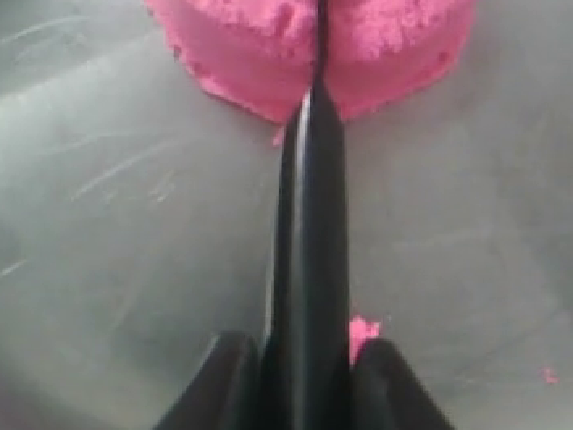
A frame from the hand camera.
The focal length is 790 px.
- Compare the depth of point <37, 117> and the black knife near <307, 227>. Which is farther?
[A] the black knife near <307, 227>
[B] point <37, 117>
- B
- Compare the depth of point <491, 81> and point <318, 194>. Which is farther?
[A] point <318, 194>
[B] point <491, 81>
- B
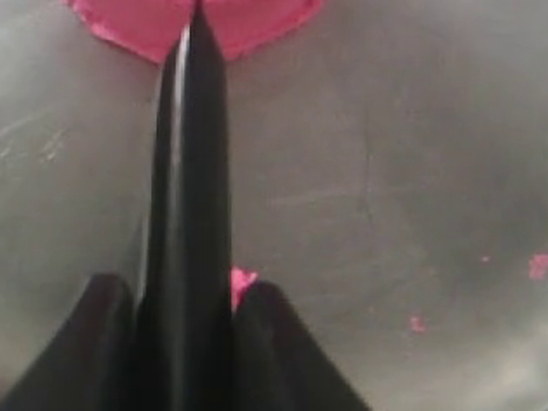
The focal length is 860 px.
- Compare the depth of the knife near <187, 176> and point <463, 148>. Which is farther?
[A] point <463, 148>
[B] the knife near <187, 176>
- A
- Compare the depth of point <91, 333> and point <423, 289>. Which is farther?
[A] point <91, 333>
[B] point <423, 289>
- B
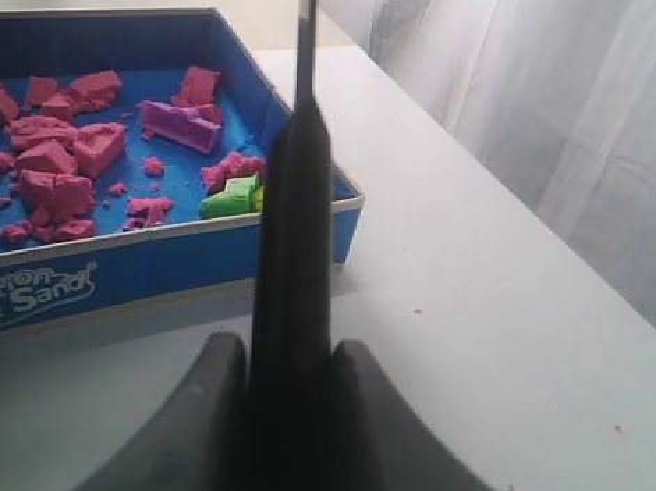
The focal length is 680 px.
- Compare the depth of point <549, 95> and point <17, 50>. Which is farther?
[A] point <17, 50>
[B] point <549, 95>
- B
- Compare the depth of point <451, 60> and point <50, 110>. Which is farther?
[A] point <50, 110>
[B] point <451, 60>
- B
